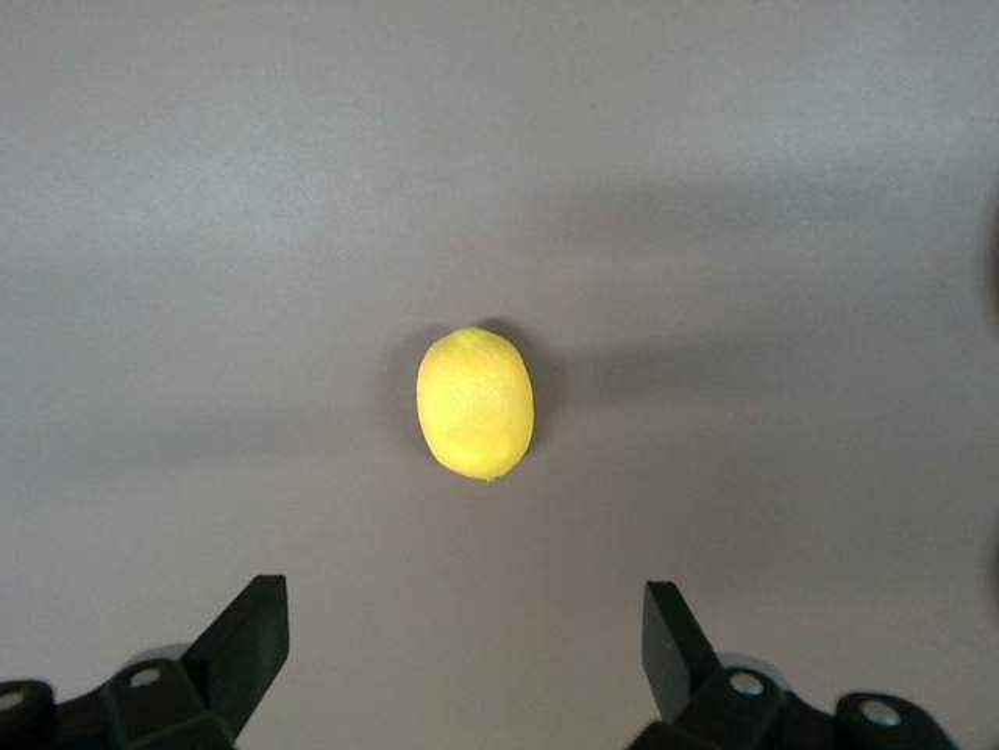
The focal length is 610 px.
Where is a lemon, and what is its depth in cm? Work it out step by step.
Pixel: (476, 400)
Endpoints: (475, 325), (475, 478)
Size in the image = 478 - 325 = 153 px
Real size: about 8.2 cm
Depth = focal length * real size / size in the image = 610 * 8.2 / 153 = 32.7 cm
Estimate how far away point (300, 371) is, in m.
0.358
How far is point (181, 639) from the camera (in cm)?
41.1
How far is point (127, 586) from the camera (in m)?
0.398
